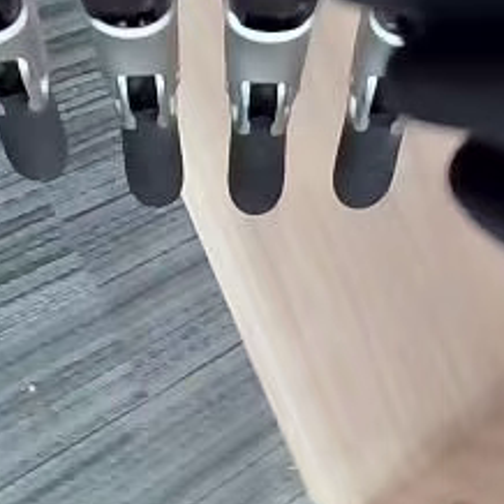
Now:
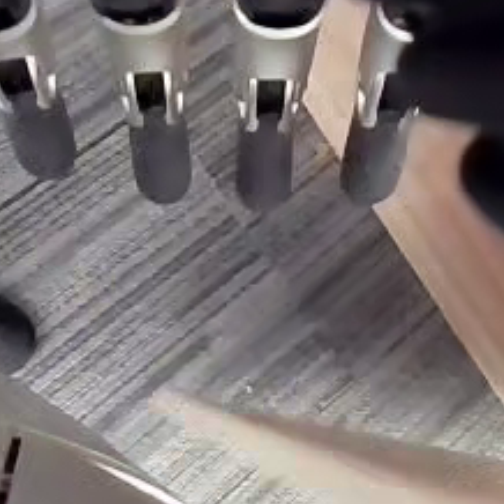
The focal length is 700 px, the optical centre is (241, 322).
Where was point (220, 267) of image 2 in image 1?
[26, 254]
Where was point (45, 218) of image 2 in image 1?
out of view
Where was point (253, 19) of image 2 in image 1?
on the gripper
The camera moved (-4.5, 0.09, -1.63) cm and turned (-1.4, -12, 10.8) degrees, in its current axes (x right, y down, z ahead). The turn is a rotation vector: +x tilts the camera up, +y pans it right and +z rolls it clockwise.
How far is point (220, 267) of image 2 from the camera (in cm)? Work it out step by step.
Match in image 1: (26, 254)
Lens distortion: small
Corrected for the turn = (26, 254) rotated by (1.4, 12, -10.8) degrees = (168, 266)
Disparity in x = 168 − 220 = -52 px
Pixels from centre = 168 − 241 = -73 px
Depth = (focal length × move right − pixels from centre × move ahead) / disparity = (700 × (-4.5) − (-73) × (-1.63)) / (-52) = (-3150 − 118.99) / (-52) = -3268.99 / (-52) = 62.9 cm
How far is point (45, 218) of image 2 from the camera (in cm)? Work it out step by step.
Match in image 1: out of view, so can't triangulate
Depth ≈ 57.9 cm
